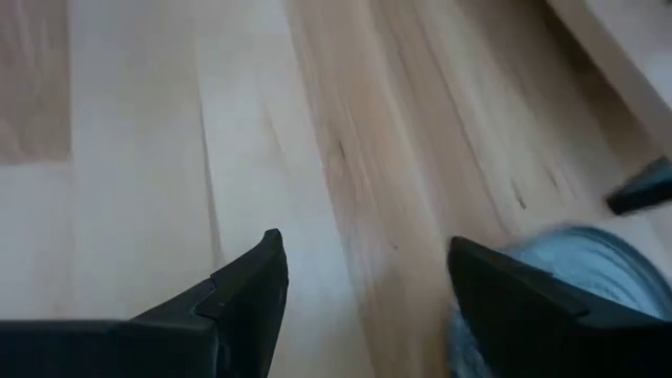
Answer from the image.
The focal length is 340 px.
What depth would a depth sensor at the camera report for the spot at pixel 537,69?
~0.203 metres
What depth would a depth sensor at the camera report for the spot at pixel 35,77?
~0.120 metres
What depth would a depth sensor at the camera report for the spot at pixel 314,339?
~0.115 metres
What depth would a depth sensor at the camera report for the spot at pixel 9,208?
~0.104 metres
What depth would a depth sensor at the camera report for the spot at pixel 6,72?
~0.118 metres
